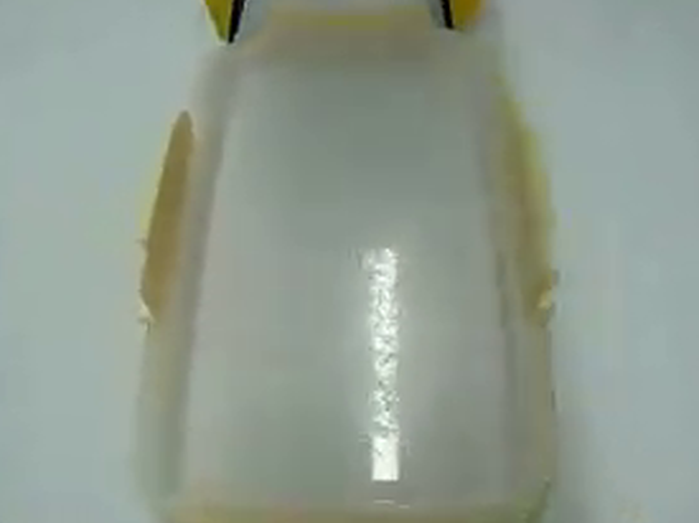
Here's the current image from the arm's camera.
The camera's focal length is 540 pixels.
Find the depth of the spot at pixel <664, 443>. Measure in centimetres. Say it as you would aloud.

Twelve centimetres

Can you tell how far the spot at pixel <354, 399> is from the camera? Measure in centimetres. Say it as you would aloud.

Fourteen centimetres

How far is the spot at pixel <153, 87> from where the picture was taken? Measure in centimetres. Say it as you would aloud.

Twenty-one centimetres

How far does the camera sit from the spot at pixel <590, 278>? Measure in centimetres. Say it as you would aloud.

Fifteen centimetres

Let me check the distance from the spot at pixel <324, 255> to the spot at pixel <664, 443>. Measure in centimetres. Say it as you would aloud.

Eleven centimetres

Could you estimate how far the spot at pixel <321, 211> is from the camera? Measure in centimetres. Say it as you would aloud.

Seventeen centimetres

